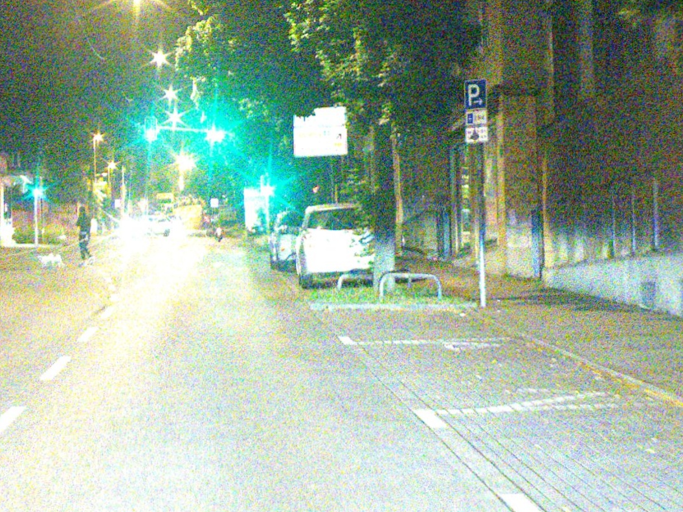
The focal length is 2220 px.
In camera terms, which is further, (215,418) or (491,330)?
(491,330)

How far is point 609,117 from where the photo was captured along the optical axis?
109 ft

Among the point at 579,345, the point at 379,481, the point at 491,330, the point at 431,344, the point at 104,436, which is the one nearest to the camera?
the point at 379,481

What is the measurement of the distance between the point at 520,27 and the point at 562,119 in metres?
5.58

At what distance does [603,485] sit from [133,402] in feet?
18.7

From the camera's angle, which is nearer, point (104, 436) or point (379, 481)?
point (379, 481)

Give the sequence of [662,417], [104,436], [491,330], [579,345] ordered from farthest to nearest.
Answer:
1. [491,330]
2. [579,345]
3. [662,417]
4. [104,436]

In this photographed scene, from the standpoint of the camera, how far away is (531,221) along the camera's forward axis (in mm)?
42750

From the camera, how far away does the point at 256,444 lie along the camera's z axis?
14269mm

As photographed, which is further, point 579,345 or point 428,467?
point 579,345

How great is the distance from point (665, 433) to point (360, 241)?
27818mm

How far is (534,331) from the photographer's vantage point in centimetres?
2553

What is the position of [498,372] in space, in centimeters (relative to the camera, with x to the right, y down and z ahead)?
(139, 103, 1986)

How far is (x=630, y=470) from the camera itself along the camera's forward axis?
1278cm

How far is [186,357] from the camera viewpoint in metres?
22.0

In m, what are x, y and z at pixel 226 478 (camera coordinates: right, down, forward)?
(-0.65, 1.24, 12.42)

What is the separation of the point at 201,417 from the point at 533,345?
8.04m

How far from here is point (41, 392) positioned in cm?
1786

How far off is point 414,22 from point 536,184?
10.6 m

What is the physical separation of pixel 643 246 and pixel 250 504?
20.2 m

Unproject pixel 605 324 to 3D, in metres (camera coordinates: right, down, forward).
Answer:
(3.00, 0.77, 25.40)

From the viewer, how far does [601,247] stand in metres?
34.9

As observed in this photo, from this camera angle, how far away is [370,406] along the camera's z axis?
54.9 feet
